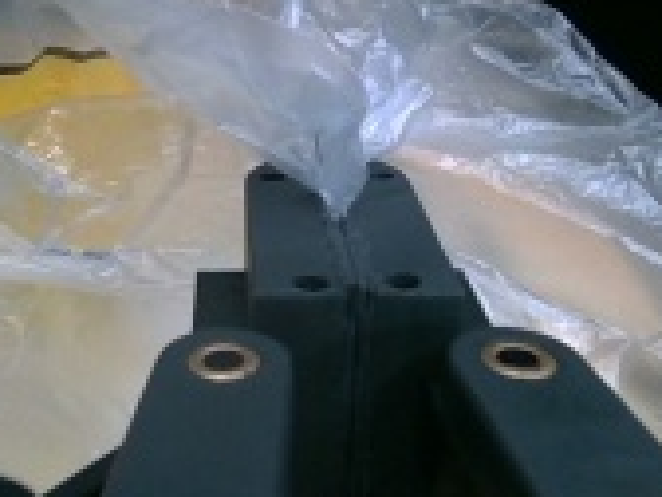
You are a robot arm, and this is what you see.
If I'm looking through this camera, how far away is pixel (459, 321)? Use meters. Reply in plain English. Pixel (459, 321) is at a depth of 0.084 meters.
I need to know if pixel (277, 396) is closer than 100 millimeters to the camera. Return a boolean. True
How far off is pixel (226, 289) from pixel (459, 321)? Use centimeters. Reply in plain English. Between pixel (459, 321) and pixel (226, 289), the distance is 2.5 centimeters.
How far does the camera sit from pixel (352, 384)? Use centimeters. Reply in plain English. The camera is separated from pixel (352, 384) by 8.5 centimeters.
